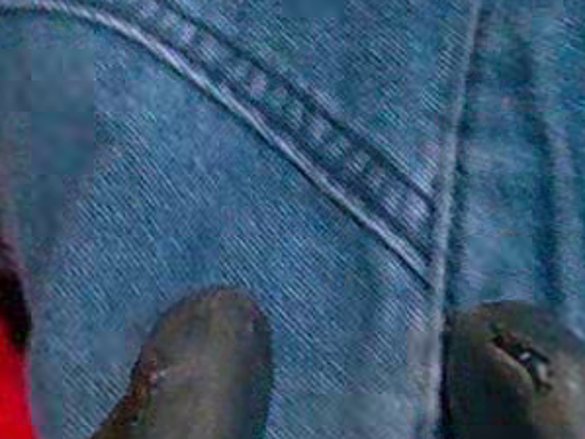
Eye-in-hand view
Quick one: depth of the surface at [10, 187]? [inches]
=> 5.3 in
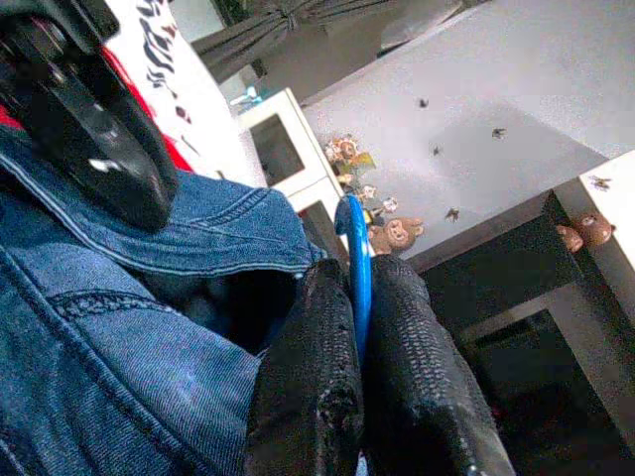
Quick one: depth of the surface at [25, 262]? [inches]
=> 5.5 in
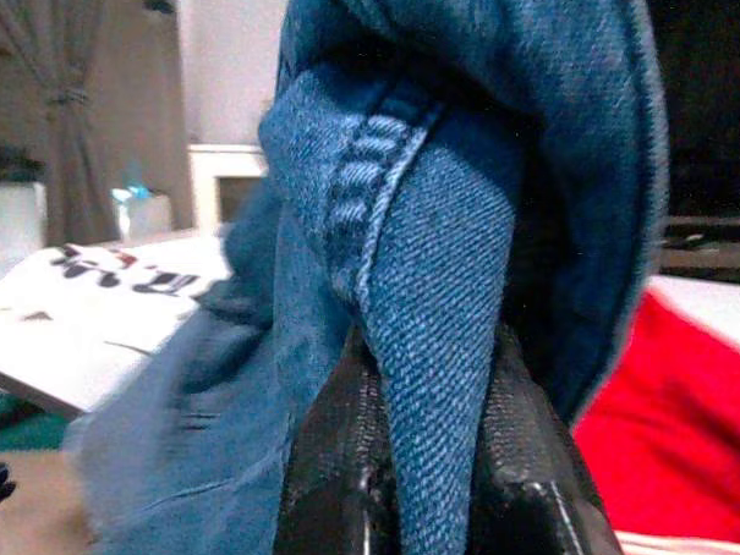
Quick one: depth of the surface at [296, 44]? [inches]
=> 3.7 in
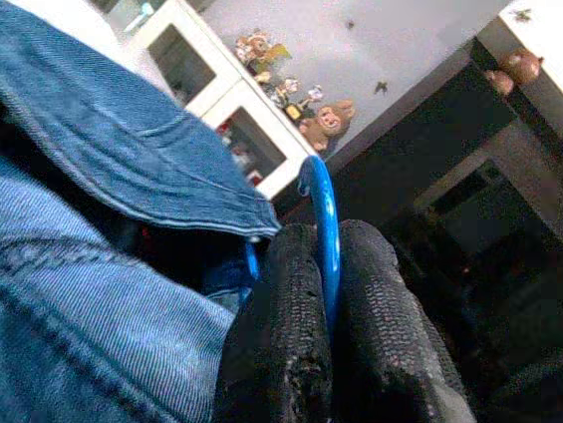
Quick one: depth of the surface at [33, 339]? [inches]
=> 3.6 in
